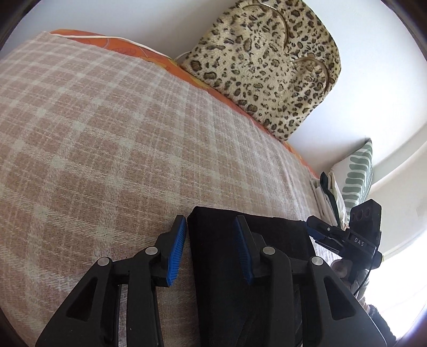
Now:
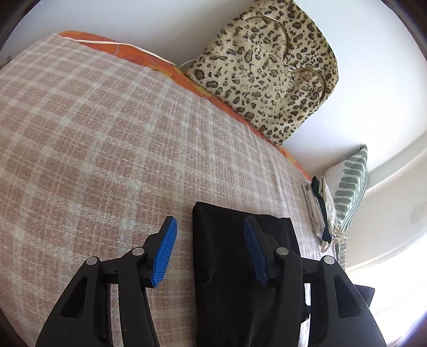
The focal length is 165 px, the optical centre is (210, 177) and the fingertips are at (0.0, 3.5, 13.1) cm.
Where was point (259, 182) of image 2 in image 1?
[268, 179]
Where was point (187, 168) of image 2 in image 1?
[183, 162]
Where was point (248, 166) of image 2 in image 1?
[255, 161]
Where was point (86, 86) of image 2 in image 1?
[70, 76]
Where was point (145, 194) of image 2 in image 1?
[128, 195]
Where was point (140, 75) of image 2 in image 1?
[131, 64]
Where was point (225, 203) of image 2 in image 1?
[232, 204]
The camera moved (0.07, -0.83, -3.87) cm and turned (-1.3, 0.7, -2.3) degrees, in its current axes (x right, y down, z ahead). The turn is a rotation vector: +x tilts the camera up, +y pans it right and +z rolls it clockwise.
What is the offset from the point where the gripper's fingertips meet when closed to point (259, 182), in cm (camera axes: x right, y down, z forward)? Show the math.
In image 1: (268, 179)
Lens distortion: small
With the camera's turn undone = (268, 179) rotated by (1.3, -0.7, 2.3) degrees = (266, 178)
Parallax in x = 266 − 259 = 7 px, too small to triangulate
Depth by eye ≈ 30.0 cm
Right of the camera ≈ 9.1 cm
Down from the camera ≈ 1.0 cm
Offset = (right, down, depth) − fingertips = (9.1, 1.0, 30.0) − (0.0, 3.5, 13.1) = (9.1, -2.5, 16.9) cm
Between the fingers? no
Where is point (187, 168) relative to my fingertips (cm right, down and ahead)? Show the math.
In image 1: (183, 162)
Lens distortion: small
With the camera's turn undone = (183, 162) rotated by (1.3, -0.7, 2.3) degrees = (182, 157)
Parallax in y = 157 − 168 = -11 px
Pixels from centre = 157 − 177 = -20 px
Depth = (focal length × move down − pixels from centre × move ahead) ÷ parallax = (165 × (-0.83) − (-20) × (-3.87)) ÷ (-11) = (-136.95 − 77.4) ÷ (-11) = -214.35 ÷ (-11) = 19.5 cm
Right of the camera = (x − centre x) × depth ÷ focal length = (187 − 210) × 19.5 ÷ 165 = -2.7 cm
Down from the camera = (y − centre y) × depth ÷ focal length = (168 − 177) × 19.5 ÷ 165 = -1.1 cm
Offset = (right, down, depth) − fingertips = (-2.7, -1.1, 19.5) − (0.0, 3.5, 13.1) = (-2.7, -4.6, 6.4) cm
Between the fingers? no
